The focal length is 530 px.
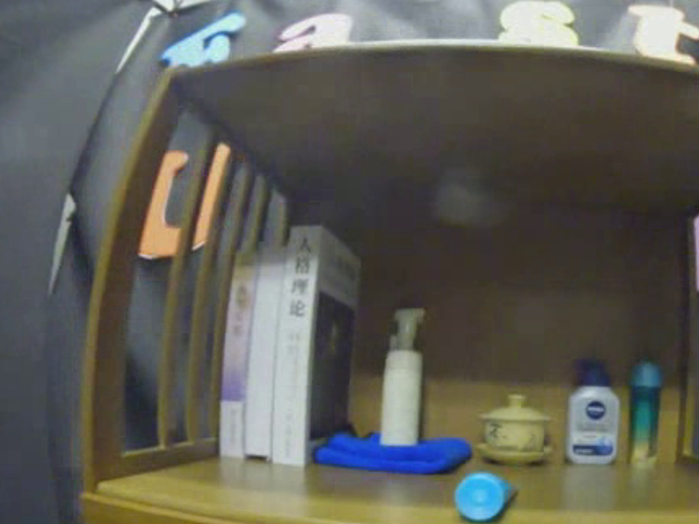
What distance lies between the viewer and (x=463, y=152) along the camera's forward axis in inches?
21.21

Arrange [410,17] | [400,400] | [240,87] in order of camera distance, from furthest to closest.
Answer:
[410,17], [400,400], [240,87]

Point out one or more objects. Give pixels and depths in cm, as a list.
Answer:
- countertop [263, 488]: 34.1 cm
- blue cloth [394, 454]: 47.3 cm
- white pump bottle [402, 381]: 57.8 cm
- lidded pot [515, 428]: 50.7 cm

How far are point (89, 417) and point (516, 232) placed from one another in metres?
0.546

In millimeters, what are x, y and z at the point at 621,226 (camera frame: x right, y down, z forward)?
(347, -67, 626)

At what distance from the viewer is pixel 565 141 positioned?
1.558ft

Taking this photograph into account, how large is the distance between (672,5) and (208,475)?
4.884 ft

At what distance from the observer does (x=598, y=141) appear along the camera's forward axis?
1.510ft

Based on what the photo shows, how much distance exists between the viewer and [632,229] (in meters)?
0.621

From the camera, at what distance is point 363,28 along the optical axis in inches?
48.18

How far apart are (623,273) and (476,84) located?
0.369 meters

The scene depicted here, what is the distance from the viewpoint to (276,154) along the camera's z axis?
1.902ft

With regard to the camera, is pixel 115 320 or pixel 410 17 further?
pixel 410 17

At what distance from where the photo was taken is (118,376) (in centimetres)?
36.2

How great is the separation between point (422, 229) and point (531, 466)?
36.7cm

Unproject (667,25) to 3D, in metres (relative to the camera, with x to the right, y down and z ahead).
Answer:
(0.692, -0.745, 1.017)

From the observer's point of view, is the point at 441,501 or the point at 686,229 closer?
the point at 441,501

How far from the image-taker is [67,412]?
1057 mm
